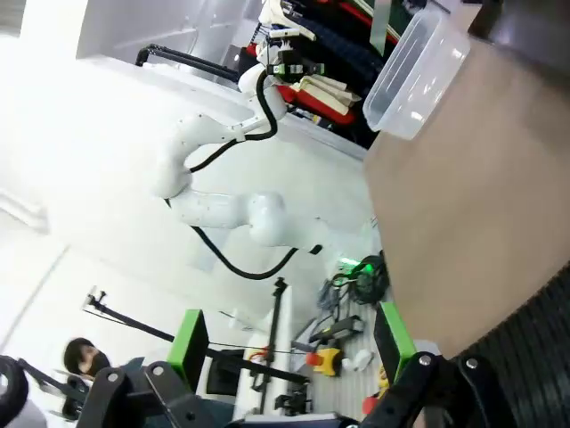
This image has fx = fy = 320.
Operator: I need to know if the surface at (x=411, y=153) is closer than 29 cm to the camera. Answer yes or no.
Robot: no
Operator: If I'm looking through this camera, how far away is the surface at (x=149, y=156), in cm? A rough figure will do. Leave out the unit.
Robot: 208
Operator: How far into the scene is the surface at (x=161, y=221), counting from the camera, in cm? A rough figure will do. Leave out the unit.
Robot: 241
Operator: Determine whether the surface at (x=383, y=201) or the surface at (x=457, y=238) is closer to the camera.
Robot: surface at (x=457, y=238)
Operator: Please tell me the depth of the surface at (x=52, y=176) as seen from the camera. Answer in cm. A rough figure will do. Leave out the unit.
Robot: 225
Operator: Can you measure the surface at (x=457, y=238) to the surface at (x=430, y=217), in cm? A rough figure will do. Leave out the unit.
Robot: 10
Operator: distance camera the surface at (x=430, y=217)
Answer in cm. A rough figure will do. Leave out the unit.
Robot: 53
